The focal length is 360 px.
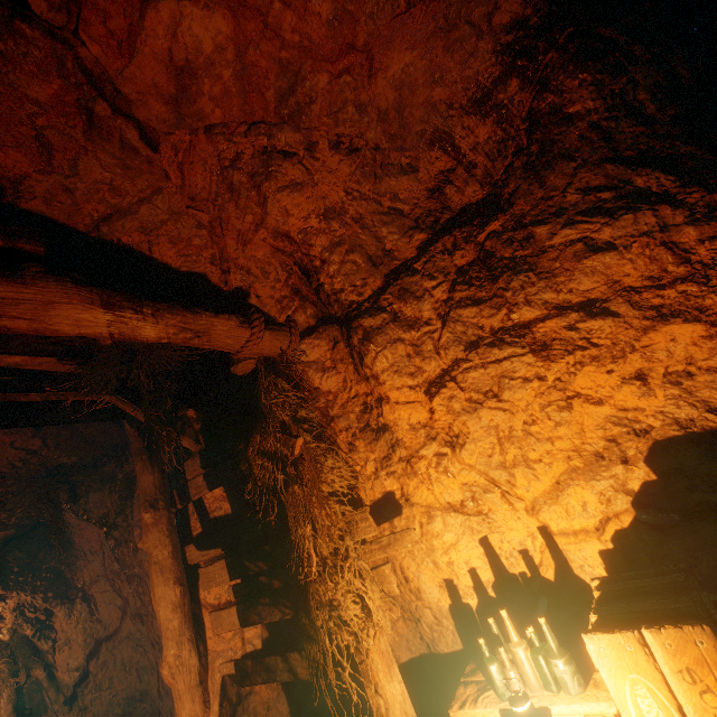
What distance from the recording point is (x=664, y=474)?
2.44 metres

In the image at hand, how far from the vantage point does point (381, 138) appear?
9.09 feet

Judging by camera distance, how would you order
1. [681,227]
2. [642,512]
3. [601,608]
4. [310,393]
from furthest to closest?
[310,393] → [642,512] → [681,227] → [601,608]

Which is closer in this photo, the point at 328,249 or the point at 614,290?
the point at 614,290

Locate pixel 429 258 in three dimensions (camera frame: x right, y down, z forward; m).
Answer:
(0.63, -0.88, 3.15)

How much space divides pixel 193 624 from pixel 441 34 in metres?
6.08

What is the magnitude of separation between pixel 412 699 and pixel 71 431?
5.59 metres

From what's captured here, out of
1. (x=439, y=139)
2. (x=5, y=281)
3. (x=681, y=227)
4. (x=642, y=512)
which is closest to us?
(x=5, y=281)

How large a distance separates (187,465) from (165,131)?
3.83m

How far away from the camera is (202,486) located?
14.5 ft

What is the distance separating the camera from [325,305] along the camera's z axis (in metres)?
3.32

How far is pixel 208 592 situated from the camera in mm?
4395

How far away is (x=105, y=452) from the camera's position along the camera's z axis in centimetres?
598

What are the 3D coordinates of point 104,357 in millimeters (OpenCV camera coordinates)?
(-2584, -6, 3650)

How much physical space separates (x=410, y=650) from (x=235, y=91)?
4.91 metres

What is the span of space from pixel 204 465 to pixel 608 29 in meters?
5.29

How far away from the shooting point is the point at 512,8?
7.33 ft

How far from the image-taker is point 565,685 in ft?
7.13

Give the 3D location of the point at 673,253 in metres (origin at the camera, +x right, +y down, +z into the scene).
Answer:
(2.01, -0.67, 2.28)

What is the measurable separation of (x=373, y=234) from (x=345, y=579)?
9.48 feet

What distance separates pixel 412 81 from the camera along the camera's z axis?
2494 mm

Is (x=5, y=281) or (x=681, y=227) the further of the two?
(x=681, y=227)

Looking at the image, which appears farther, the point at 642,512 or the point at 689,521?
the point at 642,512
